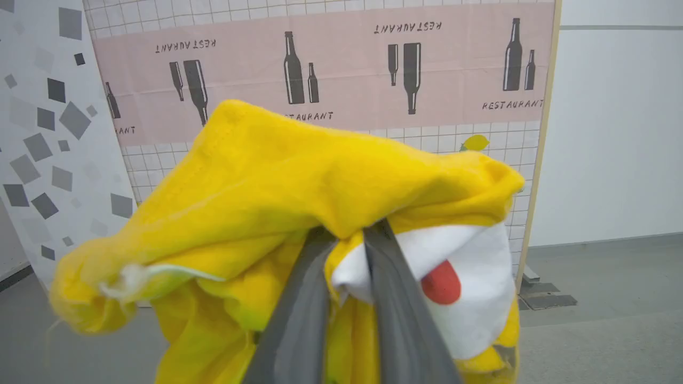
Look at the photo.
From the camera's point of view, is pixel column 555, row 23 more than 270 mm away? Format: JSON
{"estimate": true}
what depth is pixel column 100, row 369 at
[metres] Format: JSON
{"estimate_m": 0.755}
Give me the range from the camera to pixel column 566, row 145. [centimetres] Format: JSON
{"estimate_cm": 95.3}
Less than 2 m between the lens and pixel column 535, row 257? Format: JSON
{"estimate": true}
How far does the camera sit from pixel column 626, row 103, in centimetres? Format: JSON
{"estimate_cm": 90.0}
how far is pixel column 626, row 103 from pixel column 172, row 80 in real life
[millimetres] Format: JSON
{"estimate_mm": 1536}
